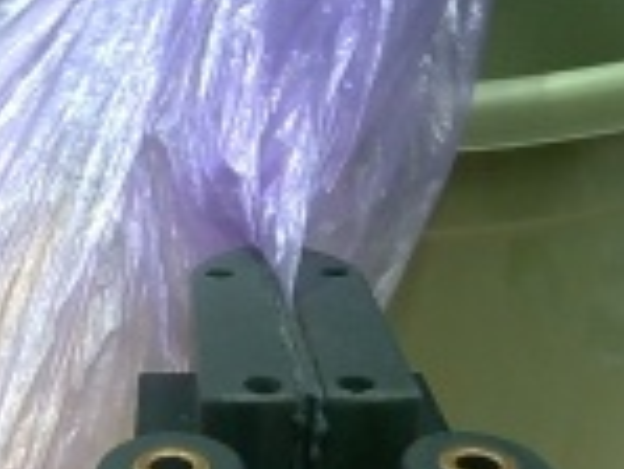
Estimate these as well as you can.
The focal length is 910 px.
how far between the bag @ (2, 232) and pixel (123, 458) -> approx. 8.2 cm
Not the pixel distance, the real one: how far is pixel (513, 110) from pixel (353, 194)? -> approx. 3.0 cm
